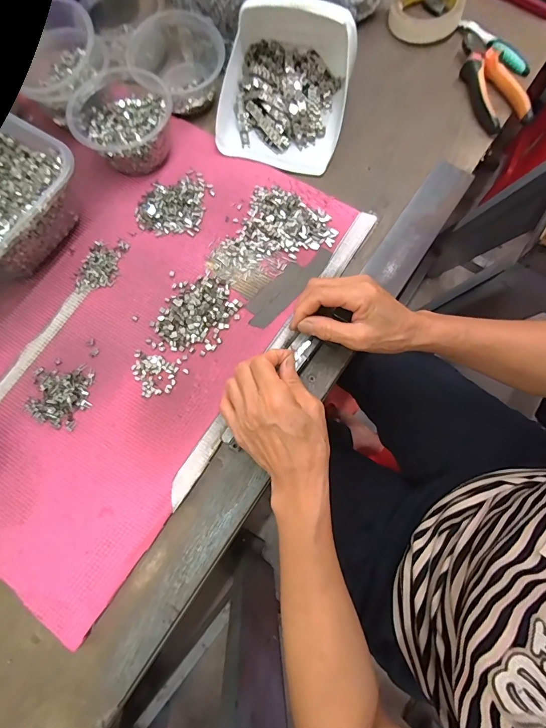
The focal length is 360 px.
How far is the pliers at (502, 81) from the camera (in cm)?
47.2
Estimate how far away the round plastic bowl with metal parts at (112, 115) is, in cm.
43.3
